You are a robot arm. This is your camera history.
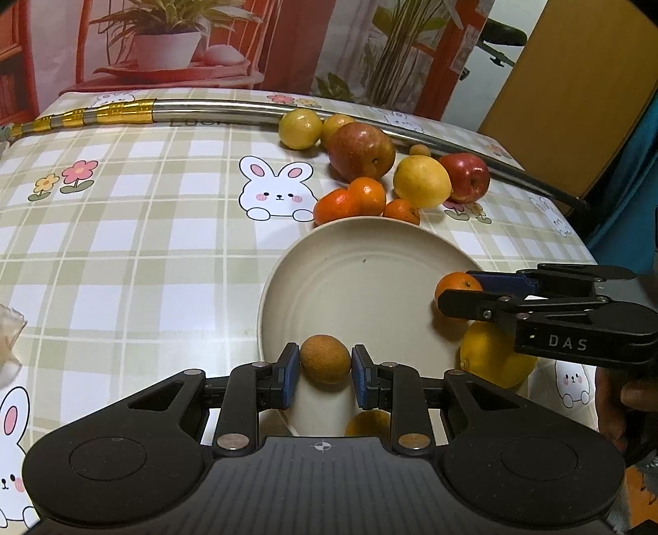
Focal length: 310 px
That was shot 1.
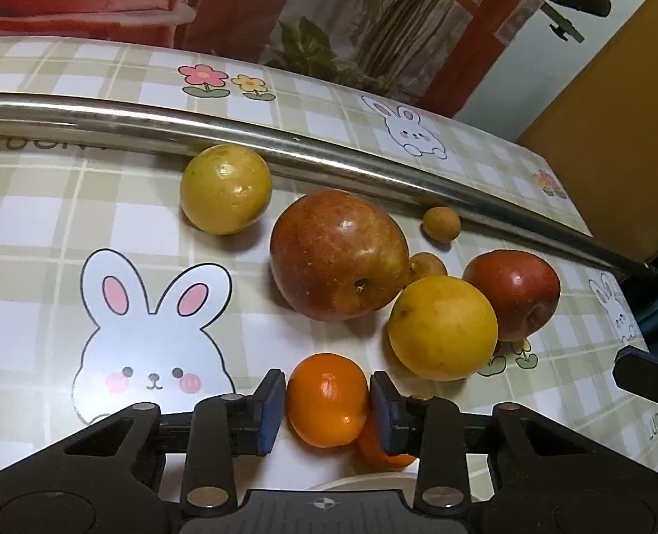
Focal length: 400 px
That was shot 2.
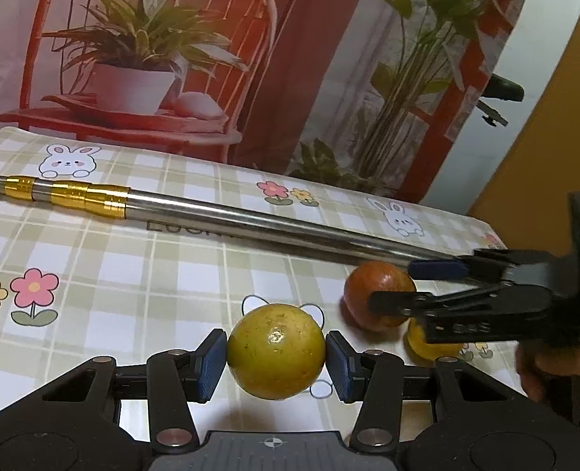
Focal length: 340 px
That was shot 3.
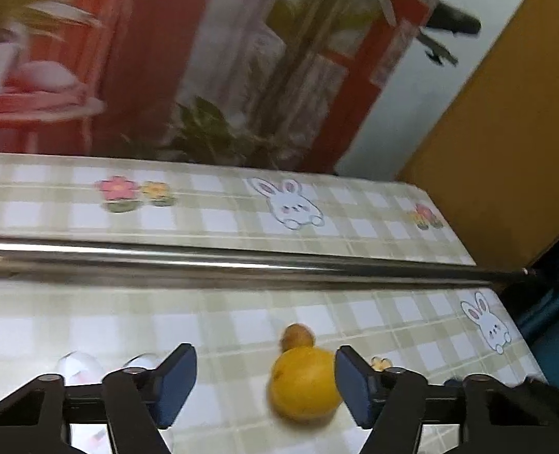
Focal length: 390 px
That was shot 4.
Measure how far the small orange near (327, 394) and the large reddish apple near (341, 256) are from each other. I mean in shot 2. About 55 mm apart.
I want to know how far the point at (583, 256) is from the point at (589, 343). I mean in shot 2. I get 113 mm.
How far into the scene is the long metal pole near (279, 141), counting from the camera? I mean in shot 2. It's about 217 mm away.
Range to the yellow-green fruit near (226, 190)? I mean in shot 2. Depth: 173 mm.
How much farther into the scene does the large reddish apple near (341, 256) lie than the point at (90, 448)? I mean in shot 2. Looks like 87 mm.
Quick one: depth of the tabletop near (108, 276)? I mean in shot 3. 230 mm or so.
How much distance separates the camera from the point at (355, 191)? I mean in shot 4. Close to 525 mm.
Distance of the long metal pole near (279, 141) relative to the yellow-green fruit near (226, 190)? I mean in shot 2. Straight line: 59 mm.
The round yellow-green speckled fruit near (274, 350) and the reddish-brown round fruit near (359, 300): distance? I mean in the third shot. The distance is about 153 mm.
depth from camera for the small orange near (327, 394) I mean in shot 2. That's 136 mm.
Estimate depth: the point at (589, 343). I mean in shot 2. Approximately 301 mm.
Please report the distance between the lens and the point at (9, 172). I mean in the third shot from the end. About 155 mm.
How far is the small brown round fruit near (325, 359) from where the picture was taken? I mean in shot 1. Maybe 140 mm.
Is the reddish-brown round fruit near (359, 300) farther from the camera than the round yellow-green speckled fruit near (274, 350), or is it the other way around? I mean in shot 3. The reddish-brown round fruit is further away.
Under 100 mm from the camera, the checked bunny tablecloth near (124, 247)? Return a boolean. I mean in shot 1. False
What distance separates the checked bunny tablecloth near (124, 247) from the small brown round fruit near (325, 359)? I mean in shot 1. The distance is about 156 mm.
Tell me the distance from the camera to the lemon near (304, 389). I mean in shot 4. Somewhere near 234 mm.
